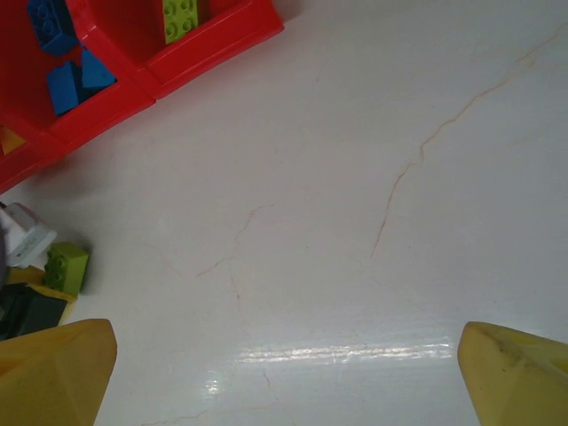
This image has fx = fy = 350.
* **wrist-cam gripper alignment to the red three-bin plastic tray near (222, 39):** 5cm left, 7cm up.
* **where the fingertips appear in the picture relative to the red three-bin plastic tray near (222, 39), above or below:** Below.
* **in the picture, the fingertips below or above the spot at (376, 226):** Below.
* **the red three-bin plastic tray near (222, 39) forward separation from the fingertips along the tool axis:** 21cm.
